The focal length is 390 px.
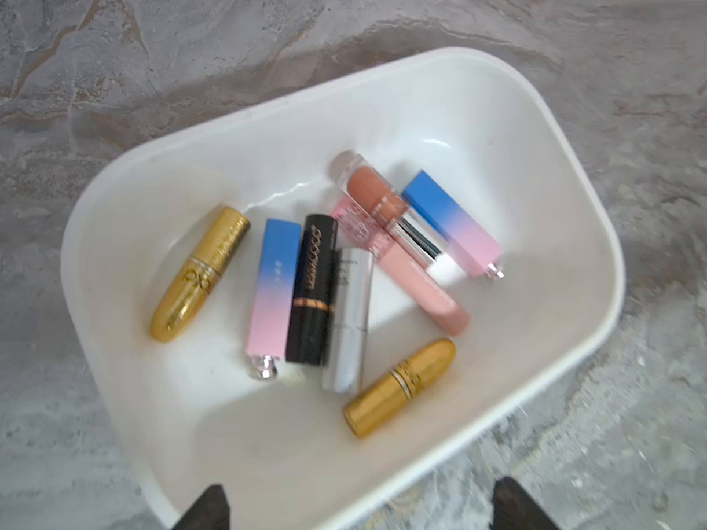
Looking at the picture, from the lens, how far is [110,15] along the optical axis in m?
0.247

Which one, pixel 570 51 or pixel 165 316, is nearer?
pixel 165 316

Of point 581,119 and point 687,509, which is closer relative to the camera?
point 687,509

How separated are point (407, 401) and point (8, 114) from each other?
0.875 ft

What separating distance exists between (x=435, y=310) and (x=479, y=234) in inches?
2.09

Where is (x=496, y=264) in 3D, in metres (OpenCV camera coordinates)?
(0.092, 0.000, 0.249)

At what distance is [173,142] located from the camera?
0.553ft

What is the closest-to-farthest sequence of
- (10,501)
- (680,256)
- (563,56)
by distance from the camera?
(10,501), (680,256), (563,56)

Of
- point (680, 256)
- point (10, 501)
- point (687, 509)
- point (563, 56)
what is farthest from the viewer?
point (563, 56)

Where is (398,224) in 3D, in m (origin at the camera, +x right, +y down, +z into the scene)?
(0.026, -0.022, 0.232)

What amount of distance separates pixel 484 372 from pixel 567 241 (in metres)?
0.085

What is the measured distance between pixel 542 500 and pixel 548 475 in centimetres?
1.4

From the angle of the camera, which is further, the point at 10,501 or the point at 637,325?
the point at 637,325

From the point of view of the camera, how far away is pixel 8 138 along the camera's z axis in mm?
218

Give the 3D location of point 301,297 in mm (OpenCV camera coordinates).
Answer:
(-29, 17, 216)

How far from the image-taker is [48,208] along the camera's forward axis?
214mm

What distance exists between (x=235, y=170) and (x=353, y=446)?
151mm

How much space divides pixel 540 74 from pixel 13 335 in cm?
38.1

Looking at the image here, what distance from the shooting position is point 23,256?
0.674ft

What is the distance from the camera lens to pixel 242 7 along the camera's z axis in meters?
0.268

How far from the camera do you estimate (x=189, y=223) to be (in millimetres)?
224

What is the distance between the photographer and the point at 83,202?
0.154 meters

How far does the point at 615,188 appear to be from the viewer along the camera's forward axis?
301 mm
